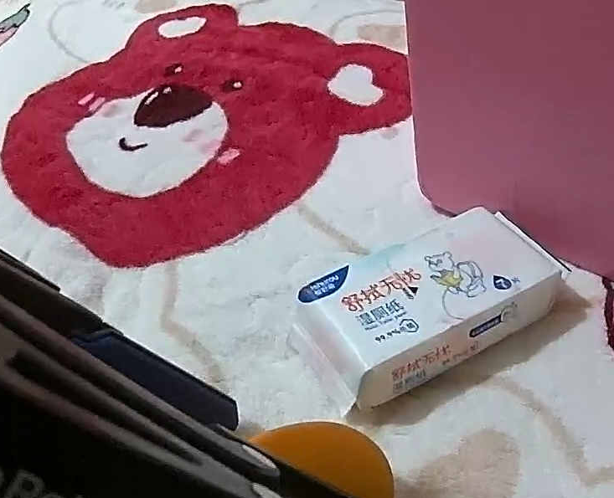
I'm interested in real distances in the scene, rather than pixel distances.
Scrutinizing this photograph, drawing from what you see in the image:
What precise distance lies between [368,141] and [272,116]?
5.4cm

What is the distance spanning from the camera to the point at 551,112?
0.18 meters

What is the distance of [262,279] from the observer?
0.750 ft

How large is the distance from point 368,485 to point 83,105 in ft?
0.99

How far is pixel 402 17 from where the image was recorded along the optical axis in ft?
1.25

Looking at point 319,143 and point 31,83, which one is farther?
point 31,83

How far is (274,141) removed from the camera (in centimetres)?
29.6

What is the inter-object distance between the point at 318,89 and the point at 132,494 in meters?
0.29

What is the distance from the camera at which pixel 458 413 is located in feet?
0.58

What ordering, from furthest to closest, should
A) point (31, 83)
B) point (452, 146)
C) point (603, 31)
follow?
point (31, 83)
point (452, 146)
point (603, 31)

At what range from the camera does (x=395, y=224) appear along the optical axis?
9.63 inches

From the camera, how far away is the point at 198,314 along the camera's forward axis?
0.22 m

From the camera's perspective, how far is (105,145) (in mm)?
315

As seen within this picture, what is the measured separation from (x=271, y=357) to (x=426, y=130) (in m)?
0.10

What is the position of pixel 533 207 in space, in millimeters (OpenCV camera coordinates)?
(80, -17, 215)

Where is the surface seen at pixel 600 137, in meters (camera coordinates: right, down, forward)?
(0.089, -0.038, 0.179)

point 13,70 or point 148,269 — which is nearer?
point 148,269
